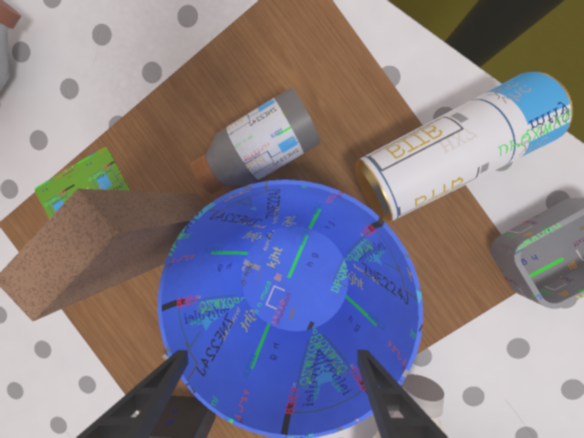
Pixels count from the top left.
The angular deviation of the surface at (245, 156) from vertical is 70°.
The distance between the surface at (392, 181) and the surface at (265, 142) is 9.2 centimeters.
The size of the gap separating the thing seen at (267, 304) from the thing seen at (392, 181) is 1.8 centimeters.
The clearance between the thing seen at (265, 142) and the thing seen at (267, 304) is 2.3 centimeters.
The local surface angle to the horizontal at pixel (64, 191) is 0°.
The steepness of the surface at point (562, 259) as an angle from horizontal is 0°.
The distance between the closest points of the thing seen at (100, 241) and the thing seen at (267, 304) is 0.7 centimeters.
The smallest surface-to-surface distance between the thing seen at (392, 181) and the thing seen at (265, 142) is 3.2 centimeters.
